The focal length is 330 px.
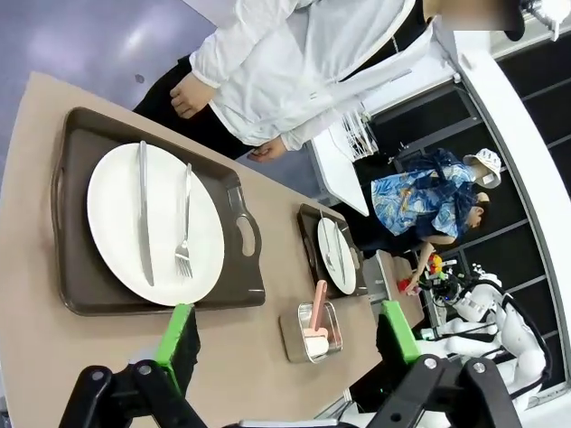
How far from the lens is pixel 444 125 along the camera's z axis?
428.8 cm

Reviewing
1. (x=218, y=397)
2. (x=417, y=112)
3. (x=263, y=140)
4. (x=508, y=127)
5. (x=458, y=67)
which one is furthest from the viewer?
(x=417, y=112)

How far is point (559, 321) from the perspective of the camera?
295.5cm

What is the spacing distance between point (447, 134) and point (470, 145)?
0.377m

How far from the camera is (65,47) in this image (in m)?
1.309

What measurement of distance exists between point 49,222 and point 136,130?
0.694 feet

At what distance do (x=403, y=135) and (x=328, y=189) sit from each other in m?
3.823

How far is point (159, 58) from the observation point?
200.9cm

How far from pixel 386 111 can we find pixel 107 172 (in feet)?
16.426

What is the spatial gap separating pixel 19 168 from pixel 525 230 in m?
4.611

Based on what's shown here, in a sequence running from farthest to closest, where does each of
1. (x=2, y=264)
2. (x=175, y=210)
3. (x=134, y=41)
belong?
(x=134, y=41)
(x=175, y=210)
(x=2, y=264)

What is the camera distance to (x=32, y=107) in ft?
1.098

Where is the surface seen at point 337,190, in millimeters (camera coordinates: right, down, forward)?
(226, -104, 1414)

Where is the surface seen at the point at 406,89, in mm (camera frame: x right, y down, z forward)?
(1791, -1850, 4428)

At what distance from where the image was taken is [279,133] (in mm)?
862

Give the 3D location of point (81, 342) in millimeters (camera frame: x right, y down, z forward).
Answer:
(-230, 144, 300)

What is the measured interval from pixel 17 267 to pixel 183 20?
2860 millimetres

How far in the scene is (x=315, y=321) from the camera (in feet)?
2.190

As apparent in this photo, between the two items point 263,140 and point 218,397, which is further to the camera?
point 263,140

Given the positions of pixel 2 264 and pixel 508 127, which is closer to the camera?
pixel 2 264

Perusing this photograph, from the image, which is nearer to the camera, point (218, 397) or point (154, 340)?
point (154, 340)

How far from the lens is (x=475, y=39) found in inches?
146.37

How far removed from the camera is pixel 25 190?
0.302m
